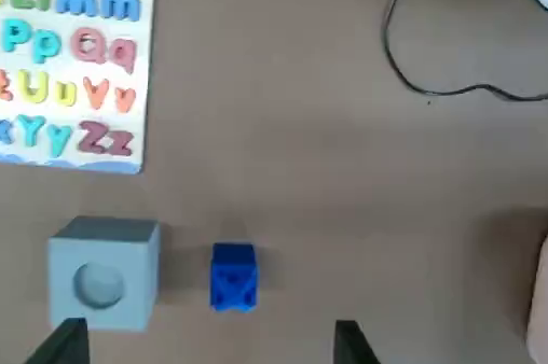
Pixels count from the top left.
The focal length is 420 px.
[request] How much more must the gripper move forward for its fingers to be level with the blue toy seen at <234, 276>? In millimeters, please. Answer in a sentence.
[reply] The fingertips would come level with the blue toy seen at <234, 276> after a forward move of 241 mm.
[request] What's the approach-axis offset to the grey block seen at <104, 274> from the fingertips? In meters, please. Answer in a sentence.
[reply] In the pointing direction, the distance still to close between the jaws and the grey block seen at <104, 274> is 0.236 m.
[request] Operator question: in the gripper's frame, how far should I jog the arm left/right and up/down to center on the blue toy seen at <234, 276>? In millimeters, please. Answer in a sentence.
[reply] The sideways and vertical offset from the gripper's axis to the blue toy seen at <234, 276> is 3 mm to the right and 63 mm down.
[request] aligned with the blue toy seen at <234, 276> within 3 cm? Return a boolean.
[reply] false
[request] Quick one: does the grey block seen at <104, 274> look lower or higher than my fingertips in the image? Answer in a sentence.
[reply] In the image, the grey block seen at <104, 274> appears higher than the fingertips.
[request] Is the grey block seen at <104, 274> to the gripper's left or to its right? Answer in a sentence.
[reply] In this image, the grey block seen at <104, 274> sits on the gripper's left.
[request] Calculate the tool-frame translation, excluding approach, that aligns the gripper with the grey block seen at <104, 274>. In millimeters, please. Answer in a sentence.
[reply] Aligning the claw with the grey block seen at <104, 274> in the gripper's own frame takes 122 mm to the left and 61 mm down.
